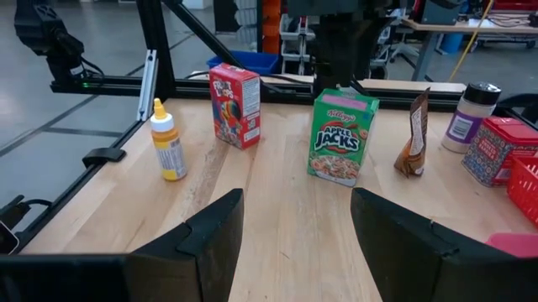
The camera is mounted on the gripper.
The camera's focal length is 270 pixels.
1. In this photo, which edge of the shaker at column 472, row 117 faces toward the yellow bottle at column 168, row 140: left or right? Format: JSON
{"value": "left"}
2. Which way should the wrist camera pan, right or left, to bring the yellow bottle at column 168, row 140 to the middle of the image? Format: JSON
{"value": "left"}
